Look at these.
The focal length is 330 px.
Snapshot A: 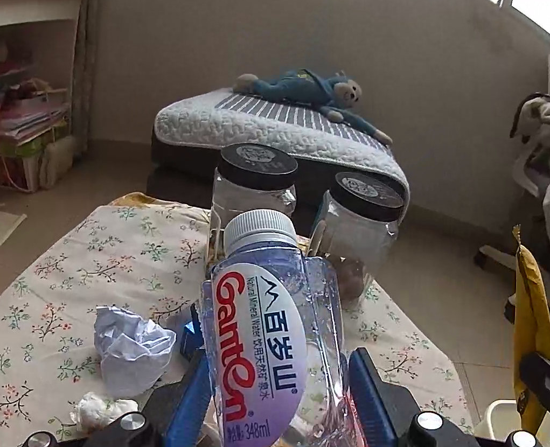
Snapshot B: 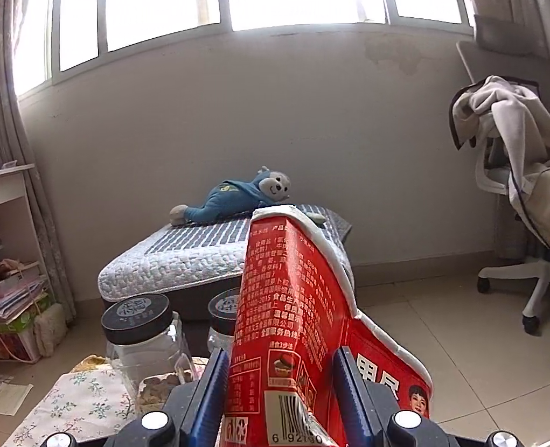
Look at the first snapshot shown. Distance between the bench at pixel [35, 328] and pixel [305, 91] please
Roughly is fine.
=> About 86 centimetres
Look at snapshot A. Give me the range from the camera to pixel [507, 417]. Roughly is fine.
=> About 33 centimetres
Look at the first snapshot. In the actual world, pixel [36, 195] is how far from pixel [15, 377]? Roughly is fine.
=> About 98 centimetres
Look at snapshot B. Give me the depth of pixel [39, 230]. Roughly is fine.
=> About 114 centimetres
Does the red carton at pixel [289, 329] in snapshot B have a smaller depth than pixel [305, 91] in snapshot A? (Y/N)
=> Y
